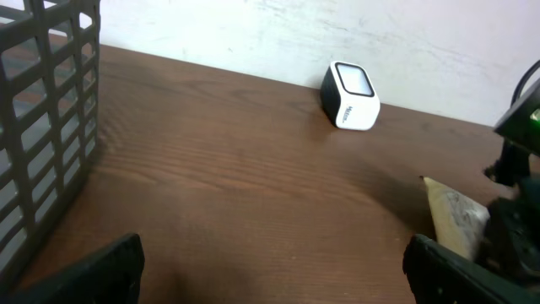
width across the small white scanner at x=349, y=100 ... 11.7 centimetres
